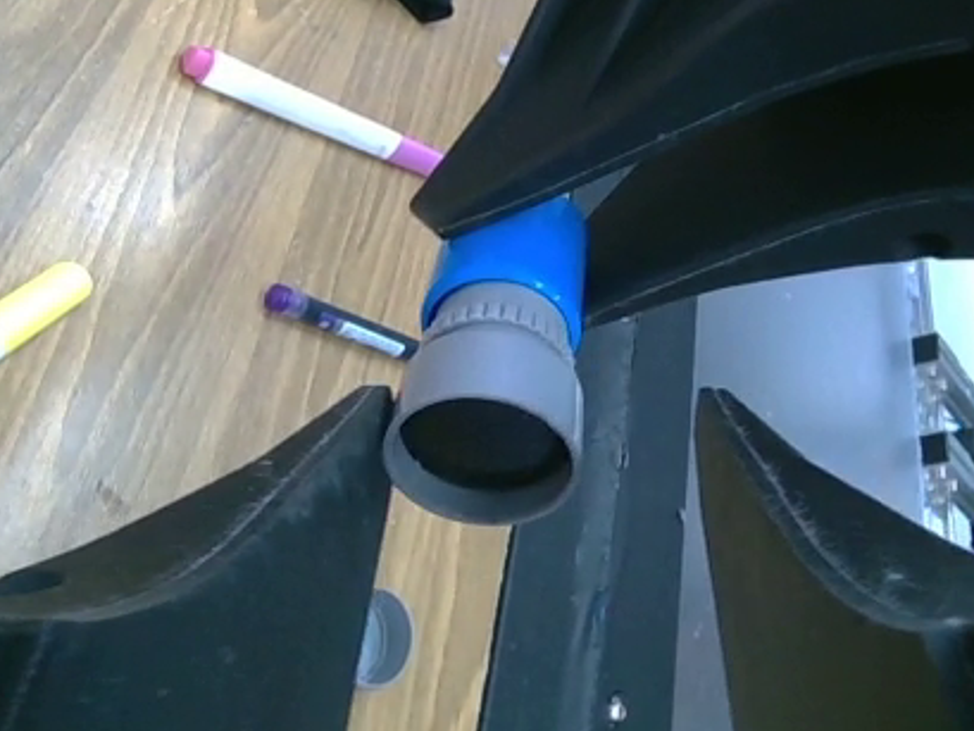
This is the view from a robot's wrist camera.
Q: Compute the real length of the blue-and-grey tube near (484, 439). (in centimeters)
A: It's 4.9 cm long.
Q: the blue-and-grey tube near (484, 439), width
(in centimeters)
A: The blue-and-grey tube near (484, 439): about 2.4 cm.
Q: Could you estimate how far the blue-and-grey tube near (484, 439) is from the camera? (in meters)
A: It's roughly 0.143 m from the lens.
